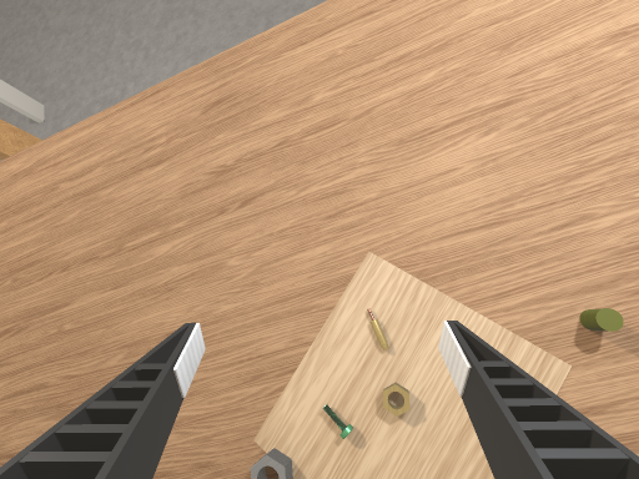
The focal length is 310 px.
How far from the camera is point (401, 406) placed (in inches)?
12.49

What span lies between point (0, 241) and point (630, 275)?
0.90 m

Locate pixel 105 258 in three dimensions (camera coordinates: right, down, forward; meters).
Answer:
(-0.327, 0.030, 0.476)

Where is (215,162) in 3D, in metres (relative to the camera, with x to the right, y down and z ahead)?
(-0.156, -0.115, 0.466)

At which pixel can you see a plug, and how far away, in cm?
(378, 331), 33.7 cm

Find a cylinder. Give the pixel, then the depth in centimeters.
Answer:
(602, 319), 27.3 centimeters

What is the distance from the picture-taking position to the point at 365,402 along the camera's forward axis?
331 mm

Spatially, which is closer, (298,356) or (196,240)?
(298,356)

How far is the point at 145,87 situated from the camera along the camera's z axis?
197.2 centimetres

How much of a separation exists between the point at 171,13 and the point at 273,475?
105.08 inches

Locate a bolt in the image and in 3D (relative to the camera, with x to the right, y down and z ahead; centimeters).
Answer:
(338, 422), at (2.0, 19.0, 32.3)

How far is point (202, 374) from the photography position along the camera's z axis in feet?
1.27

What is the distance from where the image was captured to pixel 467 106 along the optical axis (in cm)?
38.4

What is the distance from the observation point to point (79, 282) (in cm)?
47.8

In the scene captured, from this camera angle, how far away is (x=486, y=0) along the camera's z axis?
1.359 ft

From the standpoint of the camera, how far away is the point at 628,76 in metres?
0.34

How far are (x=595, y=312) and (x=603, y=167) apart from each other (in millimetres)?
158

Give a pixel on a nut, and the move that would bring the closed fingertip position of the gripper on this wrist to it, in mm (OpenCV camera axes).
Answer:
[390,404], offset (70, 135, 211)

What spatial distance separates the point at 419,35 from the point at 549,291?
36.3cm

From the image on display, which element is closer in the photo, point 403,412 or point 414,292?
point 403,412
